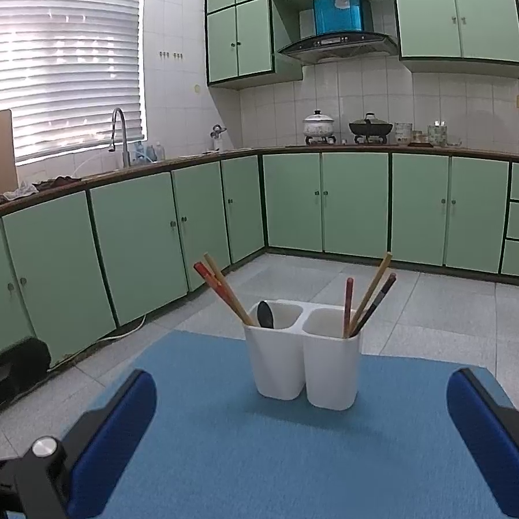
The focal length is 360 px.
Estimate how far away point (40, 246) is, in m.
1.15
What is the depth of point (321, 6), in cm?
201.6
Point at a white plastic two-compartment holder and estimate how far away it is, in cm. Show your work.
Position in the image: (305, 349)
Endpoints: (247, 348), (359, 360)
Span in the image = sqrt((359 - 247)^2 + (360 - 348)^2) = 113 px
Real span: about 14.4 cm
Distance = focal length * real span / span in the image = 360 * 14.4 / 113 = 45.9 cm
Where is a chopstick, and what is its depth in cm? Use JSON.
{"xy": [362, 320], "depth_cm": 38.8}
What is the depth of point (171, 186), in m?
1.73
